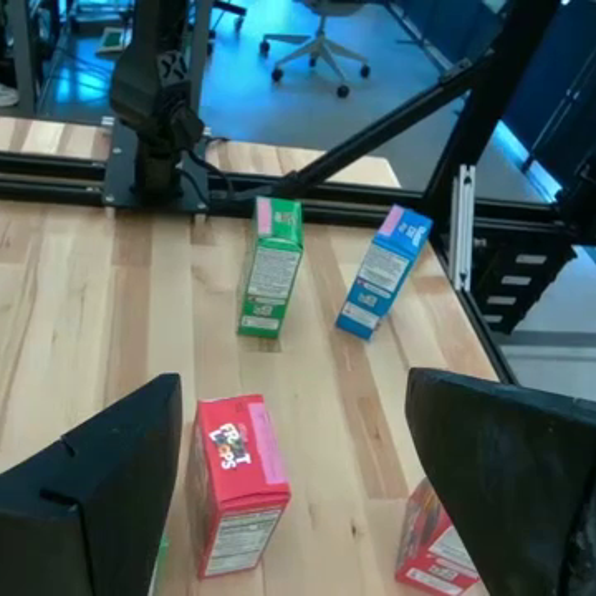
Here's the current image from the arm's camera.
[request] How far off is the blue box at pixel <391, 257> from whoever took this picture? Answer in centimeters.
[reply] approximately 50.4 centimeters
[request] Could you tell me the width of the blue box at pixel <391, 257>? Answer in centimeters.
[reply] approximately 4.2 centimeters
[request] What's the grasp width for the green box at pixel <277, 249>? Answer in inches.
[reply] approximately 1.7 inches
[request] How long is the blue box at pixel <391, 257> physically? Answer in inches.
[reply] approximately 5.5 inches
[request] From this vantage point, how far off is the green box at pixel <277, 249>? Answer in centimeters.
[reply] approximately 46.7 centimeters
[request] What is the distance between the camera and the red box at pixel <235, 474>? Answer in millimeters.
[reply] approximately 309 millimeters
